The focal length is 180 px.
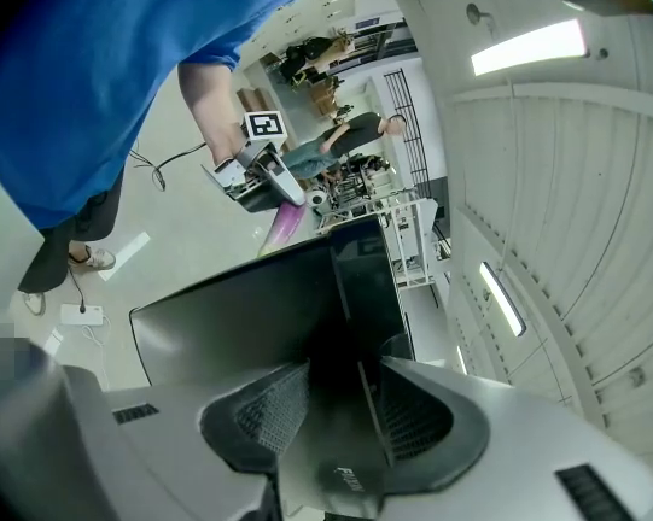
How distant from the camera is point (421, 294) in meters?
5.446

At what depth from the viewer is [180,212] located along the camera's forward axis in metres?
1.140

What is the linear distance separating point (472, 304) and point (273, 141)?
4.604 metres

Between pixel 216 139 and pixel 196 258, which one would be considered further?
pixel 196 258

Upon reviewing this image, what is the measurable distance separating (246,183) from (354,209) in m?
3.530

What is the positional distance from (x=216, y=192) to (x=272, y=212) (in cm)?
82.1

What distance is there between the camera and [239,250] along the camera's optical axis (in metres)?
1.633

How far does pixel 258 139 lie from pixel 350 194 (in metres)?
5.293

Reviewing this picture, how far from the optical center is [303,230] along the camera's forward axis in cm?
303.6

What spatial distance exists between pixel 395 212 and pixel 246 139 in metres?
2.976

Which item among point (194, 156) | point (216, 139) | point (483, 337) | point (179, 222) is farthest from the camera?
point (483, 337)

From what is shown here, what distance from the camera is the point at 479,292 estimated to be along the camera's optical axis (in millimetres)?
2975

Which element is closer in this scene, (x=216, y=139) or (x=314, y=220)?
(x=216, y=139)

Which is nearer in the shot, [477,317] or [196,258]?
[196,258]

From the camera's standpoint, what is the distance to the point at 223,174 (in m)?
0.269

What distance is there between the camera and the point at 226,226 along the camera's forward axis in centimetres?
154.6

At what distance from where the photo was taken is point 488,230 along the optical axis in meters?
2.209

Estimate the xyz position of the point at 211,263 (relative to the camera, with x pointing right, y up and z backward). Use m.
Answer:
(-0.904, -0.016, -1.324)

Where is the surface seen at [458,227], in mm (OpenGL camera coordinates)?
(2736, 732, -3253)

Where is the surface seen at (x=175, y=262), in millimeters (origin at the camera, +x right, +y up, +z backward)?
(-1010, 0, -1043)

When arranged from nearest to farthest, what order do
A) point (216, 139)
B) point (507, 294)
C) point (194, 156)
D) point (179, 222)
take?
point (216, 139) < point (179, 222) < point (194, 156) < point (507, 294)

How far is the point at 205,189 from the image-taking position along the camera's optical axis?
139.4 centimetres

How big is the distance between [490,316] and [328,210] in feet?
12.560
